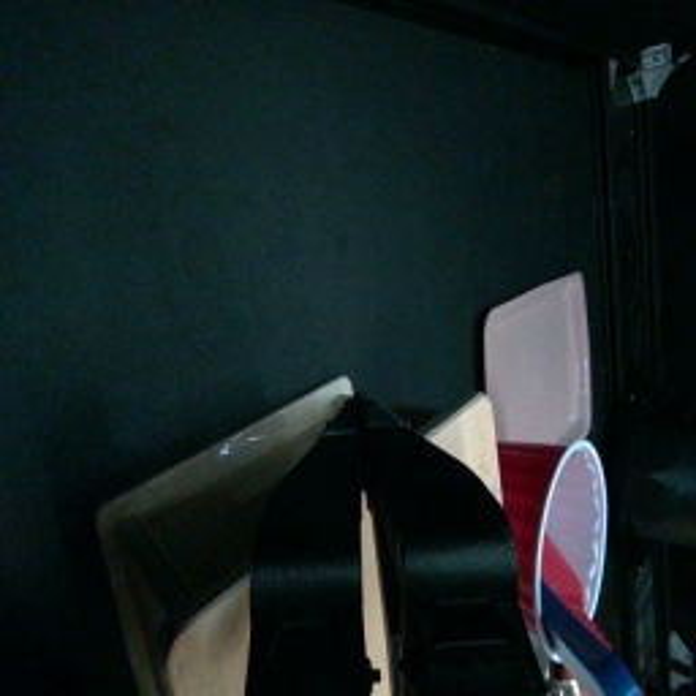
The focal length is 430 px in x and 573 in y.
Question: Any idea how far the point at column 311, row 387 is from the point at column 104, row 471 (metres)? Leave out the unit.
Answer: 0.087

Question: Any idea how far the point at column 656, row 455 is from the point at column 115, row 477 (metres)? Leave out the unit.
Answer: 0.470

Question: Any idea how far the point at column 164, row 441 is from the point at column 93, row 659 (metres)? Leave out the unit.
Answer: 0.059

